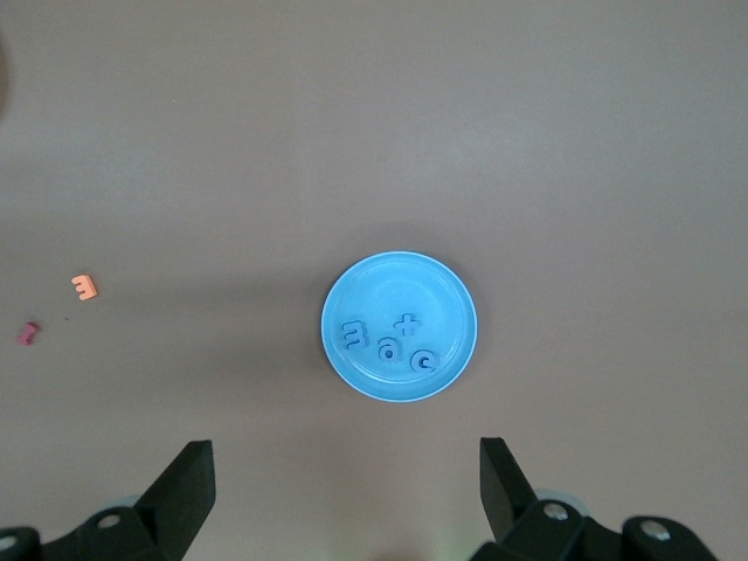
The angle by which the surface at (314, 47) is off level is 0°.
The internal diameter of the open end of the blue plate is 18.5 cm.
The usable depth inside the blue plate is 1.8 cm.
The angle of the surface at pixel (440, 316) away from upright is 84°.
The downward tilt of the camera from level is 80°.
